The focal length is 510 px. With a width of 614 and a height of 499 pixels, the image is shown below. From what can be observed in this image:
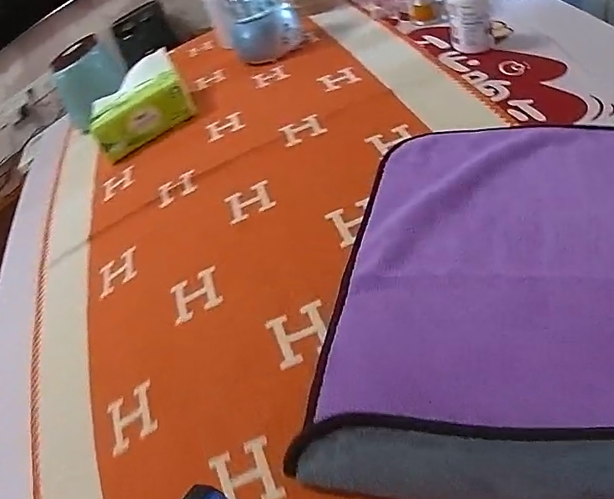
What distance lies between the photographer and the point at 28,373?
1.496 feet

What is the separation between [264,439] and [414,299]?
139 millimetres

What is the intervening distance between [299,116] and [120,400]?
0.362 meters

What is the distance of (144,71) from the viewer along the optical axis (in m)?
0.673

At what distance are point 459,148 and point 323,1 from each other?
1.694 ft

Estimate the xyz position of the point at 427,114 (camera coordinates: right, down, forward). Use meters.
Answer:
(0.118, -0.142, 0.511)

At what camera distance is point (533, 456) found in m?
0.239

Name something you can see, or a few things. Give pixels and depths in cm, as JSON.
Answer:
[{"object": "green tissue box", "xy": [144, 113], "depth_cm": 64.7}, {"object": "purple towel", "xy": [536, 301], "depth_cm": 31.6}]

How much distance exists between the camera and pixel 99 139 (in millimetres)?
643

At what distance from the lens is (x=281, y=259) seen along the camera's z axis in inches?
16.90

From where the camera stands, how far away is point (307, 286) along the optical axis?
39.8cm

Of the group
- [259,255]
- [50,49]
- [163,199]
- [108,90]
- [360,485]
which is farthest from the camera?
[50,49]

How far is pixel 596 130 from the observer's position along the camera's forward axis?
0.418m

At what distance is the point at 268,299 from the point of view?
40.4 cm

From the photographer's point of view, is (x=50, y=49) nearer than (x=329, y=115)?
No

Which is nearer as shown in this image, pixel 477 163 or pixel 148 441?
pixel 148 441

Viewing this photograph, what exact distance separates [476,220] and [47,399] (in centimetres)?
40.8

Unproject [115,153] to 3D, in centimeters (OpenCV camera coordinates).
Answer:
(-26.5, -13.7, 66.3)
